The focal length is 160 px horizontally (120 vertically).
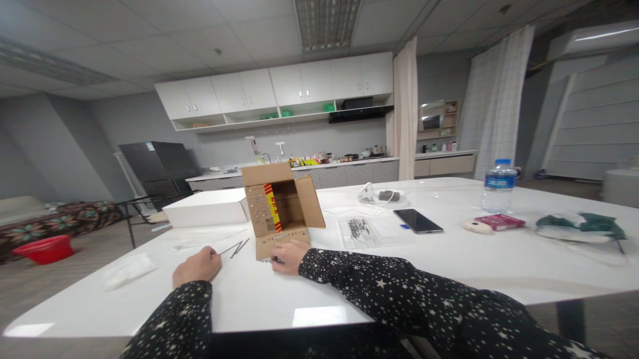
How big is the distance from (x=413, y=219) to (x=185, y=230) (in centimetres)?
91.9

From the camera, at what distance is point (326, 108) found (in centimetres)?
232.7

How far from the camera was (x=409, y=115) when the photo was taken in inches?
75.57

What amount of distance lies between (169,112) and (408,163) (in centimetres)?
360.5

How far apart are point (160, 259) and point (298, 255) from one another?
469mm

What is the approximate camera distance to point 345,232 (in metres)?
0.495

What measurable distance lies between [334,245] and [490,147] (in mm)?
3209

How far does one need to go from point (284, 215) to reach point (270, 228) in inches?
5.04

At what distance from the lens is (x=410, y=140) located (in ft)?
6.733

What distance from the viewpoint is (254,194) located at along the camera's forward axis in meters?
0.476

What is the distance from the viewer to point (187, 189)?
2775 mm

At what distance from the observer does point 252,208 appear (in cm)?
46.8

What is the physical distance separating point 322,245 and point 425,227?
32.1cm

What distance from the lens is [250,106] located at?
2.226 meters

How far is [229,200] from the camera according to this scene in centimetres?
65.9

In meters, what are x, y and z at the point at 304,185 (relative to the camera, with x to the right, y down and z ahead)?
(-0.042, 0.013, 0.454)

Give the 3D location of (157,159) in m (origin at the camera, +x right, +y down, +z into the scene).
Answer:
(-2.543, -0.477, 2.469)

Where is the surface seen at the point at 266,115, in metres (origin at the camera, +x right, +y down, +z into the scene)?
(-0.844, -1.435, 2.533)
